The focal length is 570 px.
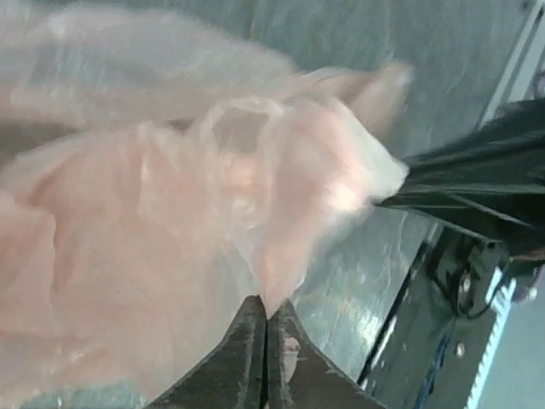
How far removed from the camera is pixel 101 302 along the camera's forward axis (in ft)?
0.831

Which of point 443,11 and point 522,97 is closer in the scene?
point 443,11

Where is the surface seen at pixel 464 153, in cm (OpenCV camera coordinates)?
(7.9, -2.1, 23.3)

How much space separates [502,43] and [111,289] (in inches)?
20.30

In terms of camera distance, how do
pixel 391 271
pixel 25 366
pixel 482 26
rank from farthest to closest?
pixel 482 26 → pixel 391 271 → pixel 25 366

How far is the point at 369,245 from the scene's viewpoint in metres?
0.426

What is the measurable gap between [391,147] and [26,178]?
0.292 m

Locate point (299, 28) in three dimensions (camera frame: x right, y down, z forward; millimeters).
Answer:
(20, -128, 418)

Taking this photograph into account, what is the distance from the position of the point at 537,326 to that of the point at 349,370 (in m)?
0.267

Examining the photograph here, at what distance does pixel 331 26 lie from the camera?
438 mm

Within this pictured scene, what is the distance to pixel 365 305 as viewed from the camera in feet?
1.356

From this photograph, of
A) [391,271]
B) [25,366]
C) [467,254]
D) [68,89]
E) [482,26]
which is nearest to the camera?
[25,366]

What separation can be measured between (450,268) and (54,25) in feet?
1.135

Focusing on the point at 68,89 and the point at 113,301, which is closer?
the point at 113,301

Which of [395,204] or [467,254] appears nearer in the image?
[395,204]

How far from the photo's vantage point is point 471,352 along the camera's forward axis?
478 millimetres

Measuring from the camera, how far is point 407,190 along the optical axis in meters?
0.239

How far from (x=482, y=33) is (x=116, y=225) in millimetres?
471

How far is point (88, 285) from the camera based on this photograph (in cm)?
25.4

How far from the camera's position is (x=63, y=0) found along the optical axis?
12.18 inches

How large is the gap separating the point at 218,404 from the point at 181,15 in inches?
12.40

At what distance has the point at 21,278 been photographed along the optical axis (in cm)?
25.0

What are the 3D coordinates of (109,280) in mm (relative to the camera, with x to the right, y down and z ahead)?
(-73, 34, 252)
